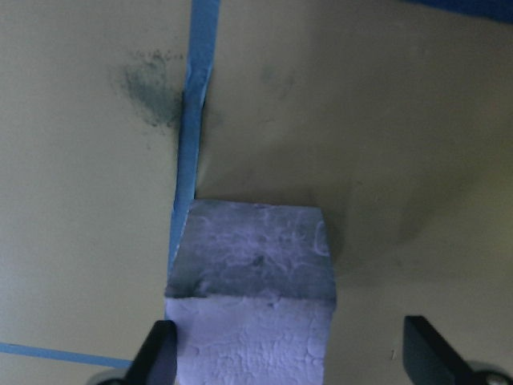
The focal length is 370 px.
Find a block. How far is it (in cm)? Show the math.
Pixel: (252, 294)
Edges: (166, 292), (335, 292)
Size in the image = 335 − 166 = 169 px
Real size ≈ 5.9 cm
Depth = focal length × real size / size in the image = 370 × 5.9 / 169 = 12.9 cm
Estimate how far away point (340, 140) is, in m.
0.160
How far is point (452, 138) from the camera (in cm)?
15.9
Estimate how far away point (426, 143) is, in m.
0.160
